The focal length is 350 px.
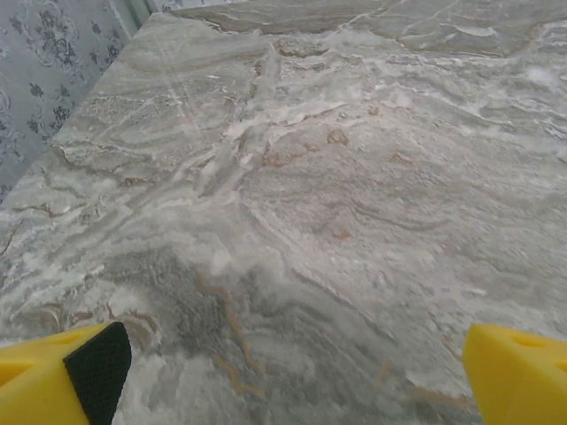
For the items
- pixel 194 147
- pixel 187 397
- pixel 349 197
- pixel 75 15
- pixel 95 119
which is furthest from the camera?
pixel 75 15

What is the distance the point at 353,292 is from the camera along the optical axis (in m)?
0.163

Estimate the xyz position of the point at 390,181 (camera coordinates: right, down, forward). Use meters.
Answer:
(0.058, -0.018, 0.198)

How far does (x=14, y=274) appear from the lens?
20.6 cm

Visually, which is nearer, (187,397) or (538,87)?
(187,397)

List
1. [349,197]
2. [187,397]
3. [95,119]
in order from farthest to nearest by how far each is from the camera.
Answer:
1. [95,119]
2. [349,197]
3. [187,397]

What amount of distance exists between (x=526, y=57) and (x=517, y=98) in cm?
4.8

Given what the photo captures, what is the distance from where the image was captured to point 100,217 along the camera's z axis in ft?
0.728

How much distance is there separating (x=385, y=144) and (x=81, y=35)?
1.148ft

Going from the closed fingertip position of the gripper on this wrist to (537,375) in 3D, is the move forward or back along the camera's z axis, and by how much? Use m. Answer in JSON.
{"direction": "back", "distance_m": 0.028}

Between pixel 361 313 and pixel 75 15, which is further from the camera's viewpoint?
pixel 75 15

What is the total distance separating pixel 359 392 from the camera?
0.138 m

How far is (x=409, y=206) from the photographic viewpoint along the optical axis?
0.186 meters

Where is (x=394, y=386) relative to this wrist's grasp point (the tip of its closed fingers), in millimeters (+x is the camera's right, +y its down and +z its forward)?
(41, 34, 44)

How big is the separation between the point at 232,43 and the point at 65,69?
0.176 meters

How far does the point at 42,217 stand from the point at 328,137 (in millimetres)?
199

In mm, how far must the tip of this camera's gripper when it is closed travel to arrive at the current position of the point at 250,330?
73

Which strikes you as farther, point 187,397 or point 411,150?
point 411,150

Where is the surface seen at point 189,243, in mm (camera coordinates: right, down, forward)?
(-56, 17, 197)

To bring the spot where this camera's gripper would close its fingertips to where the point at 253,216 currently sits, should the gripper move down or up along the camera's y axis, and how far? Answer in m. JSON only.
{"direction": "up", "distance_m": 0.033}

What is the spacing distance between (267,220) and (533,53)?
22.3 cm

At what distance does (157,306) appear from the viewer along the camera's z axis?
0.580 ft

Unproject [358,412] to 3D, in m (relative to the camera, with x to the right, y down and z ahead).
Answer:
(0.027, 0.077, 0.134)

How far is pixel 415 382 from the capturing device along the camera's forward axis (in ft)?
0.447

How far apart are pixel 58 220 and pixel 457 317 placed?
242 millimetres

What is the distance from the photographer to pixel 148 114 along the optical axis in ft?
0.925

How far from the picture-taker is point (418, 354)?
142mm
